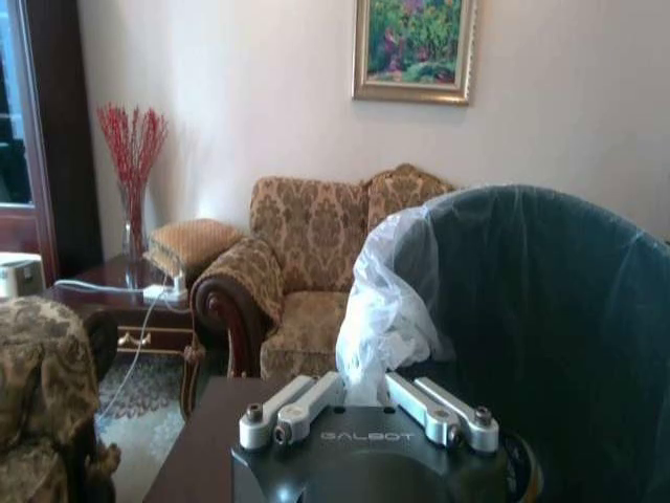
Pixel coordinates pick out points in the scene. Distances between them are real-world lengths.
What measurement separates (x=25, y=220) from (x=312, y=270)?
5.641 feet

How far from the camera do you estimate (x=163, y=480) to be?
809mm

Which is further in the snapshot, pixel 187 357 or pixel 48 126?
pixel 48 126

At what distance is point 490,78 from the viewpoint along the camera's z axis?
7.596 feet

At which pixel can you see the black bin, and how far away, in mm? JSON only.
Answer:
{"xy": [544, 335], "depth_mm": 244}

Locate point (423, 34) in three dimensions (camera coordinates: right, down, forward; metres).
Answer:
(0.559, -1.087, 2.256)

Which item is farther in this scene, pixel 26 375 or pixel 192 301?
pixel 192 301

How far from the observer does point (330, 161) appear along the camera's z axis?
7.849 ft

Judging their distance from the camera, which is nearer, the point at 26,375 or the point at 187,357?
the point at 26,375

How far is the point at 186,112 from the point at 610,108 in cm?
293.0

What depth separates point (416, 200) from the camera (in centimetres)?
214.3

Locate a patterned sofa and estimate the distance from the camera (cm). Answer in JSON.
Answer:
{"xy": [304, 261], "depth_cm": 212.9}

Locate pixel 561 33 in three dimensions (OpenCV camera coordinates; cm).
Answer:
(148.9, -109.9, 226.6)

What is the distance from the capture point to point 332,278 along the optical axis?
83.99 inches

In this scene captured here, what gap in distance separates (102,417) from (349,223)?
5.152 ft

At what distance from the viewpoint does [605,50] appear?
2.283 m

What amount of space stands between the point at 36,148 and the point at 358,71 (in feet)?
6.413

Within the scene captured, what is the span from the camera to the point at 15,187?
6.661ft

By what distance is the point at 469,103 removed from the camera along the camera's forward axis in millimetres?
2340
